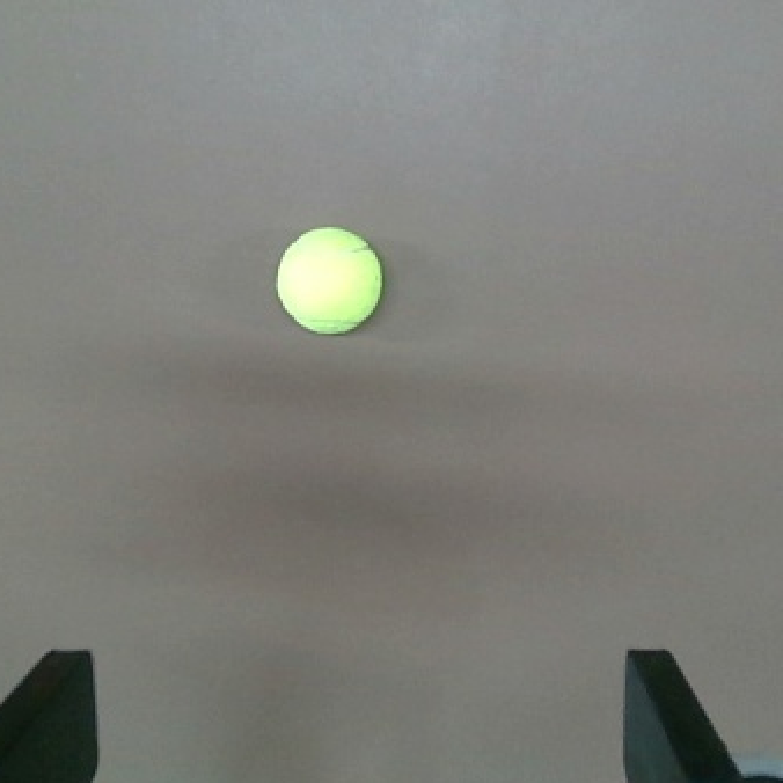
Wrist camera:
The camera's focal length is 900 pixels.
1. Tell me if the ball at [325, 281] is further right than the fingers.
no
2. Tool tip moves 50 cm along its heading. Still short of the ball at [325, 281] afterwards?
no
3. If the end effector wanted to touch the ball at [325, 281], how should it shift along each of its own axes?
left by 4.8 cm, then up by 5.5 cm, then forward by 39.1 cm
